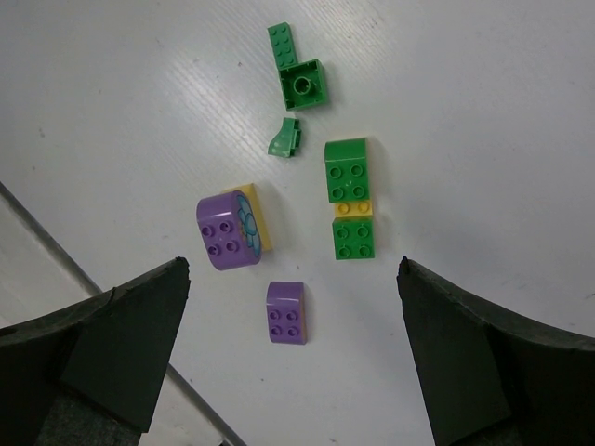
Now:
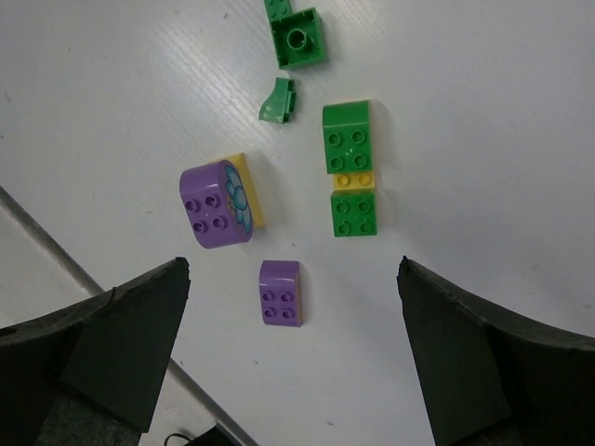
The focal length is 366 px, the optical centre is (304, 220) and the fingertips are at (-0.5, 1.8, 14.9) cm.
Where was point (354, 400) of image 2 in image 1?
[357, 416]
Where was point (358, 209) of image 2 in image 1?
[357, 234]
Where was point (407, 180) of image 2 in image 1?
[402, 208]
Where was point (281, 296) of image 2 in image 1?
[286, 315]
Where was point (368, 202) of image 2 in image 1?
[366, 228]
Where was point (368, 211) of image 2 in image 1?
[366, 236]
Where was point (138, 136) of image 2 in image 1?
[158, 168]
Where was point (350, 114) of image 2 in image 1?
[349, 150]
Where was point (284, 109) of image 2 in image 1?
[291, 145]
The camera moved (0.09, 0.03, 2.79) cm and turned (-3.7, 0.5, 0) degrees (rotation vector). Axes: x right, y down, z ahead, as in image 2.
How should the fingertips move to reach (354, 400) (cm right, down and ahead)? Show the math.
Match in image 1: (357, 416)
Lens distortion: small, but the parallax is too slight for a reliable depth
Depth by eye ≈ 35.3 cm
Right of the camera = (x - centre x) · depth / focal length = (354 - 304) · 35.3 / 366 = 4.8 cm
Down from the camera = (y - centre y) · depth / focal length = (400 - 220) · 35.3 / 366 = 17.4 cm
From the fingertips = (right, down, depth) - fingertips = (4.8, 17.4, 35.3) - (-0.5, 1.8, 14.9) = (5.3, 15.6, 20.4) cm
Is that point where the fingertips would close? no
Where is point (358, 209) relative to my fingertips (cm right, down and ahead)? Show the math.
Match in image 1: (357, 234)
Lens distortion: small
Corrected for the turn = (357, 234) rotated by (3.7, -0.5, 0) degrees = (354, 210)
Parallax in x = 354 - 358 = -4 px, too small to triangulate
Depth by eye ≈ 26.1 cm
Right of the camera = (x - centre x) · depth / focal length = (358 - 304) · 26.1 / 366 = 3.9 cm
Down from the camera = (y - centre y) · depth / focal length = (209 - 220) · 26.1 / 366 = -0.8 cm
From the fingertips = (right, down, depth) - fingertips = (3.9, -0.8, 26.1) - (-0.5, 1.8, 14.9) = (4.4, -2.6, 11.2) cm
Is that point where the fingertips would close? no
